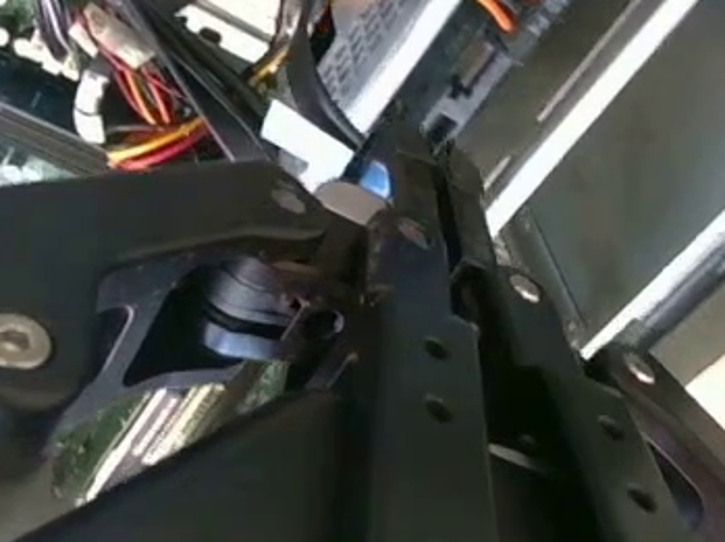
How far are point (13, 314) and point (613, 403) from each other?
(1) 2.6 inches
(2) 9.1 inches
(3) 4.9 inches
(1) 2.6 inches
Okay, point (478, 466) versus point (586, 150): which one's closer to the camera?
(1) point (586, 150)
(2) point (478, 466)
(2) point (478, 466)
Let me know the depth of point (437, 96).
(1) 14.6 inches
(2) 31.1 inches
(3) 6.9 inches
(3) 6.9 inches
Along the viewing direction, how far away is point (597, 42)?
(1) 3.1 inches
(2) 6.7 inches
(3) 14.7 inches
(2) 6.7 inches
